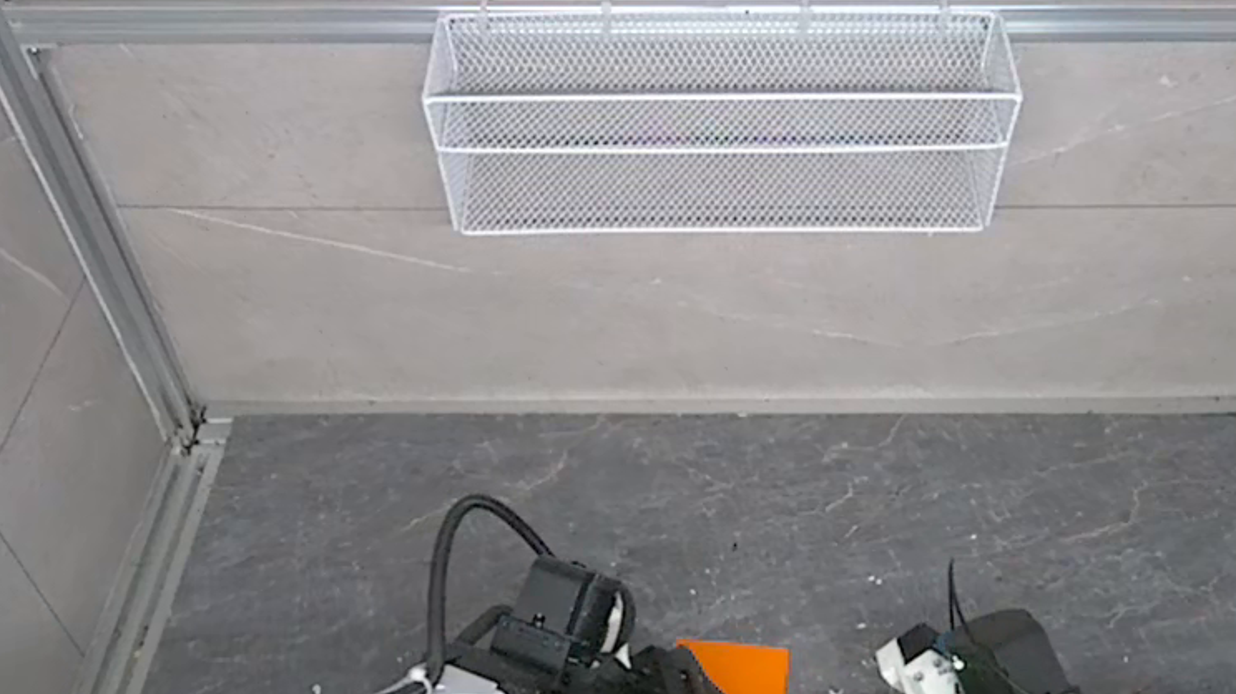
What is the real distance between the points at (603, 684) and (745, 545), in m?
0.333
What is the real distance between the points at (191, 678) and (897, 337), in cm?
72.9
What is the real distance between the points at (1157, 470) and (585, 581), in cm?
68.0
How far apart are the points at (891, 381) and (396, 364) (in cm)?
50.9
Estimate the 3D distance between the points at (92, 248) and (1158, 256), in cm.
97.1
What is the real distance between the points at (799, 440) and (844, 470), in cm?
5.6
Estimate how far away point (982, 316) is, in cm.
119.2
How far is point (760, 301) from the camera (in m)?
1.169
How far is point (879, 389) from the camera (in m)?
1.271
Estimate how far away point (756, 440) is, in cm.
121.1
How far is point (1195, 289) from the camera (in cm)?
117.0
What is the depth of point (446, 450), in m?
1.198
